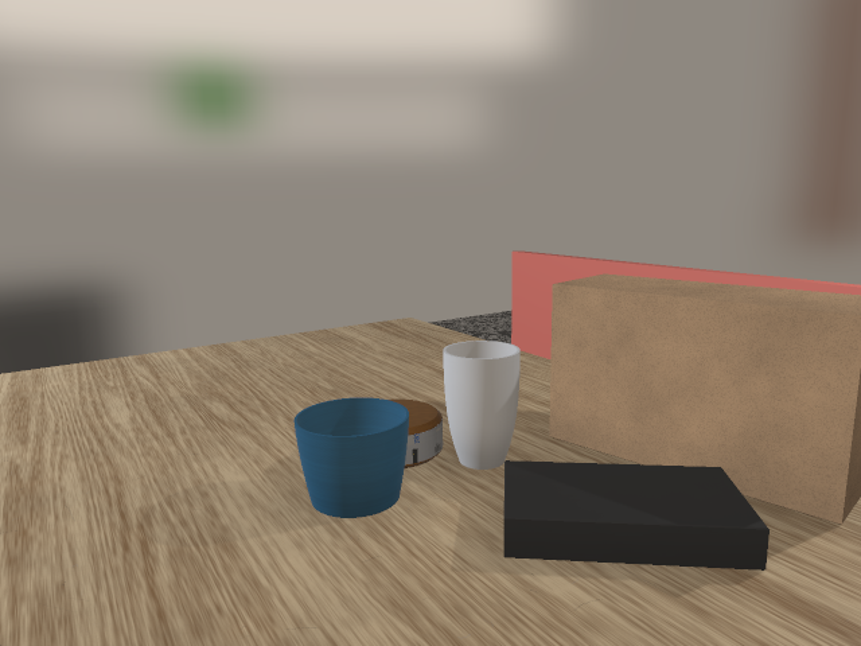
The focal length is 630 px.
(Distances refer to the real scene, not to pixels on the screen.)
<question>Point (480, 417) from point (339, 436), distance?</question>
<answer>Around 12.5 centimetres</answer>
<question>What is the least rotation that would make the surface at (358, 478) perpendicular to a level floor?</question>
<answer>Around 8 degrees</answer>
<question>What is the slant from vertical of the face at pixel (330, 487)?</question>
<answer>Around 9 degrees</answer>
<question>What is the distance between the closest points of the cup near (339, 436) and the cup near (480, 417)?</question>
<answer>Around 4.5 centimetres</answer>
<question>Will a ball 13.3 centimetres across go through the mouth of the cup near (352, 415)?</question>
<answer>No</answer>
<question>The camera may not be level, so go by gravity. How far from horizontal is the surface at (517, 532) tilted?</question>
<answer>Around 90 degrees</answer>
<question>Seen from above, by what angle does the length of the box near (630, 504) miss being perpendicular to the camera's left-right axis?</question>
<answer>Around 83 degrees</answer>
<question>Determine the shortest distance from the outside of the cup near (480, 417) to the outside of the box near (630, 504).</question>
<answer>Around 3.7 centimetres</answer>
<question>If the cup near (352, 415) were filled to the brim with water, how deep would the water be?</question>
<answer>Around 5.9 centimetres</answer>
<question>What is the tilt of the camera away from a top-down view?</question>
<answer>Around 78 degrees</answer>
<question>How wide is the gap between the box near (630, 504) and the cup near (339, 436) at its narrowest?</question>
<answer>Around 7.3 centimetres</answer>
